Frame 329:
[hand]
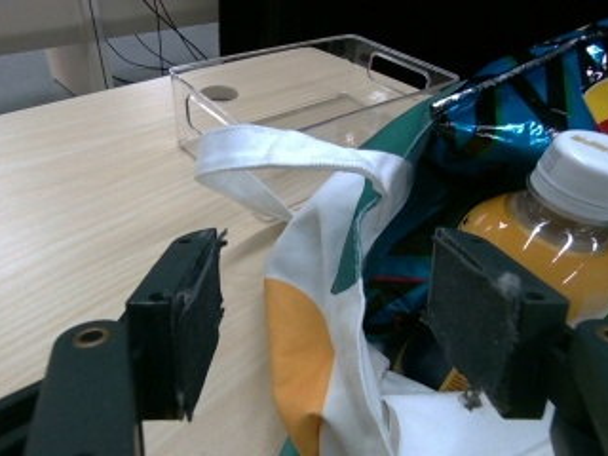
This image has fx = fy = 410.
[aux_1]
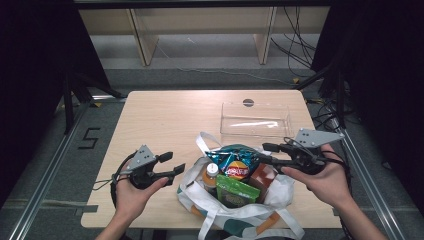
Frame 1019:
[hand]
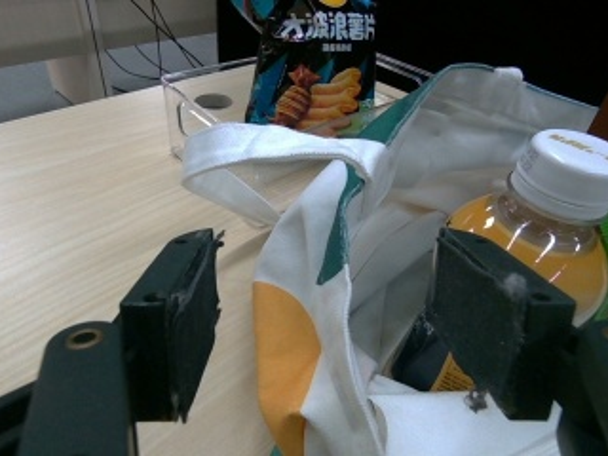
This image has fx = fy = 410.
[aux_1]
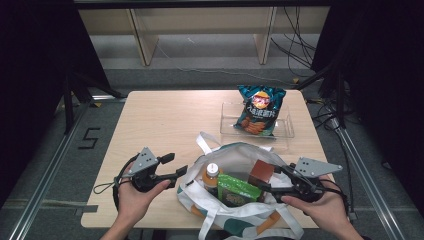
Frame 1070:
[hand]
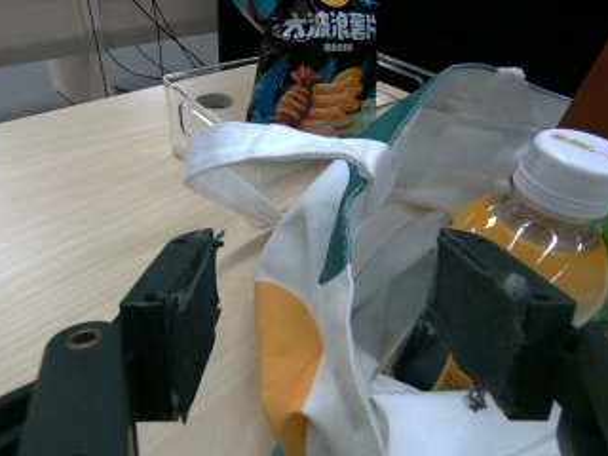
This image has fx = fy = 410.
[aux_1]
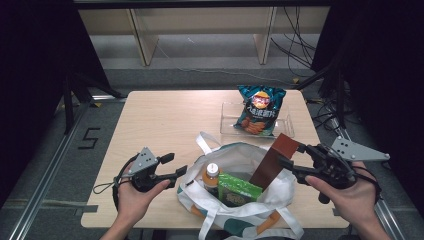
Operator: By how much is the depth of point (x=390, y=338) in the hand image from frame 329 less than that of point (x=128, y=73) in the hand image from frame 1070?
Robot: 188 centimeters
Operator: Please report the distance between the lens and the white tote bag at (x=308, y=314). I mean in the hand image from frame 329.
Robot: 21 centimeters
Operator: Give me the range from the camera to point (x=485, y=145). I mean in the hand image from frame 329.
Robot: 16 centimeters
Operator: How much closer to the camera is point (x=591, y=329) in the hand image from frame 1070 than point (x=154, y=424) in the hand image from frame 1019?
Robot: 15 centimeters
